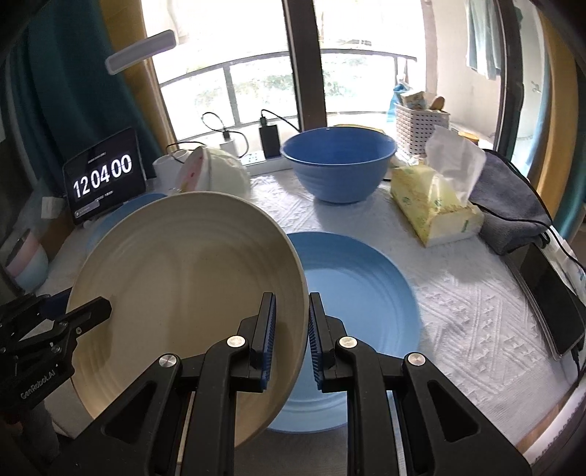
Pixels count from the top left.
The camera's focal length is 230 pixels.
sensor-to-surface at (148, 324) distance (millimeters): 131
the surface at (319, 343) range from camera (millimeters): 77
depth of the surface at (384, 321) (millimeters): 168
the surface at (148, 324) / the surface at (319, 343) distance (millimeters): 127
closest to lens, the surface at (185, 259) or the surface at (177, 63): surface at (185, 259)
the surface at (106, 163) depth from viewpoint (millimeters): 386
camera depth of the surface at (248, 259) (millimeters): 149
